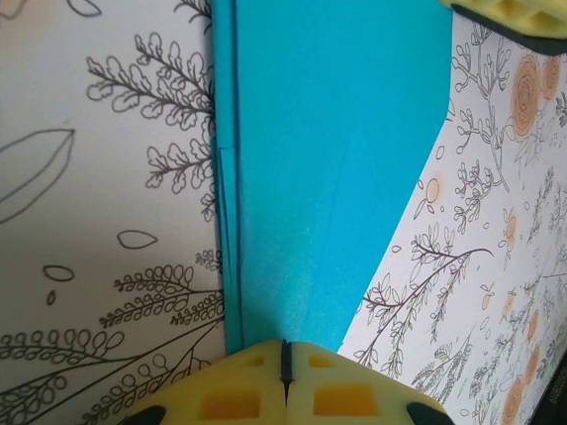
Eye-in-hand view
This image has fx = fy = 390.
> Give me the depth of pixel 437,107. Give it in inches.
That's 5.1in.
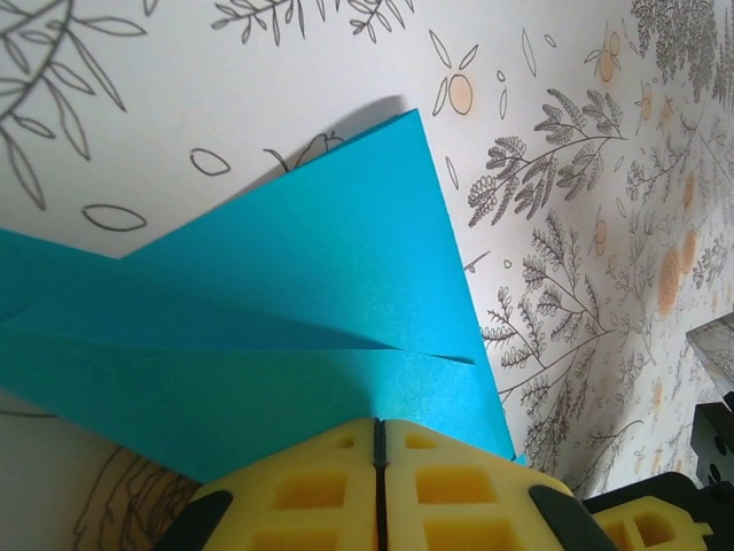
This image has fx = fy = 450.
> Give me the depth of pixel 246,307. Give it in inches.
That's 2.8in.
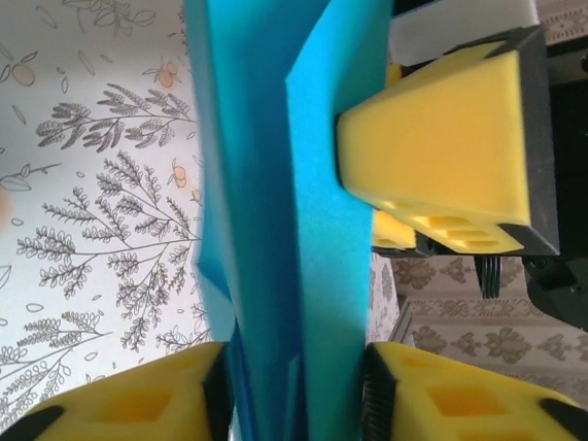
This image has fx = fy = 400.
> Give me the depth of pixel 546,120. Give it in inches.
That's 3.7in.
